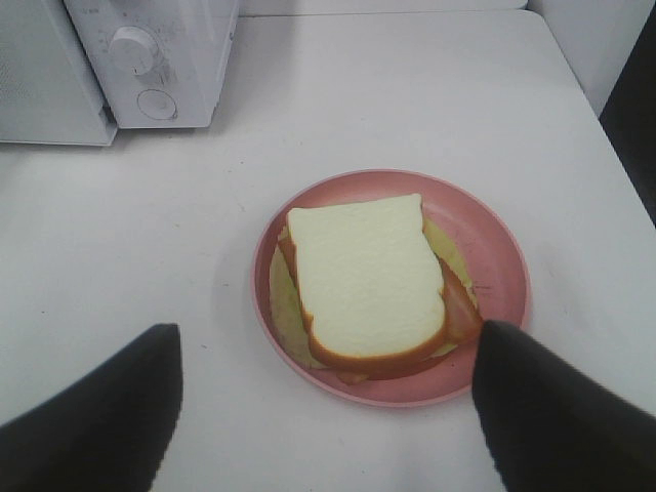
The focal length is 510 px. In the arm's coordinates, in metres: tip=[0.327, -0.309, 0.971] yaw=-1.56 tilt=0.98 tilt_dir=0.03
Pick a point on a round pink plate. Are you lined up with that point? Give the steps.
Round pink plate: pixel (502, 256)
Going straight down, the gripper lands: below the picture
Gap right in the picture ≈ 0.136 m
Gap up in the picture ≈ 0.165 m
Picture right, in the arm's axes = (cos(yaw), sin(yaw)) = (cos(-1.56), sin(-1.56)) = (0.011, -1.000)
Picture up, in the arm's axes = (-sin(yaw), cos(yaw)) = (1.000, 0.011)
Move = gap right × picture right + gap up × picture up = 0.136 × (0.011, -1.000) + 0.165 × (1.000, 0.011) = (0.166, -0.134) m
Target = tip + move = (0.327, -0.309) + (0.166, -0.134) = (0.493, -0.443) m
Distance to move = √(0.166² + (-0.134)²) = 0.213 m
Lined up (within 0.02 m)? 0.213 ≥ 0.02, so no
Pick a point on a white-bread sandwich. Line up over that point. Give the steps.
White-bread sandwich: pixel (367, 283)
Going straight down, the gripper lands: below the picture
Gap right in the picture ≈ 0.027 m
Gap up in the picture ≈ 0.124 m
Picture right, in the arm's axes = (cos(yaw), sin(yaw)) = (cos(-1.56), sin(-1.56)) = (0.011, -1.000)
Picture up, in the arm's axes = (-sin(yaw), cos(yaw)) = (1.000, 0.011)
Move = gap right × picture right + gap up × picture up = 0.027 × (0.011, -1.000) + 0.124 × (1.000, 0.011) = (0.124, -0.026) m
Target = tip + move = (0.327, -0.309) + (0.124, -0.026) = (0.451, -0.335) m
Distance to move = √(0.124² + (-0.026)²) = 0.127 m
Lined up before the move (within 0.02 m)? 0.127 ≥ 0.02, so no
